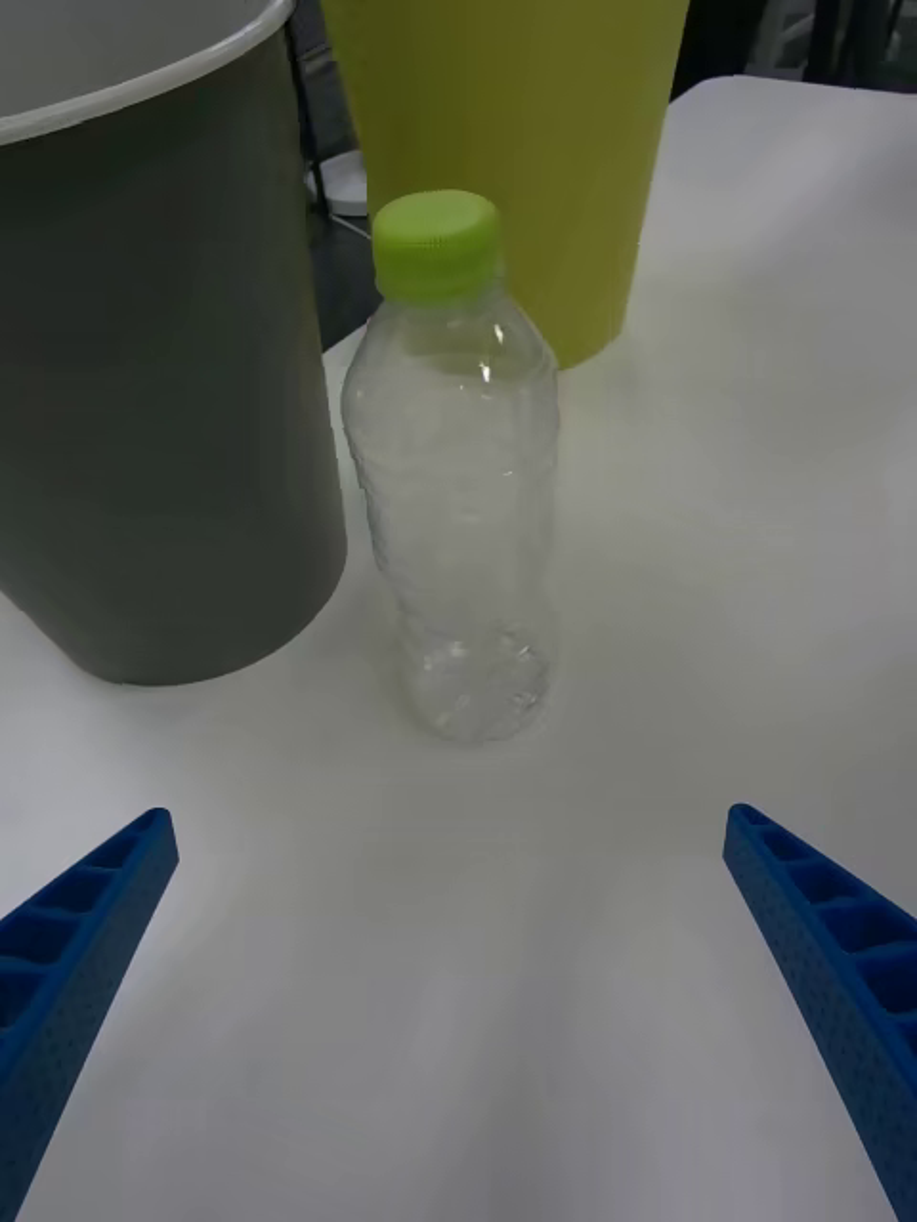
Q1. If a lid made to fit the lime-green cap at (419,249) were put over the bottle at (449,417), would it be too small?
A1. Yes.

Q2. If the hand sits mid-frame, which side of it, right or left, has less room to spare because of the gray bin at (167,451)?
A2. Left.

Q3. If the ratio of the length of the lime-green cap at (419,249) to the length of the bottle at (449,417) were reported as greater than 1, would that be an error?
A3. Yes.

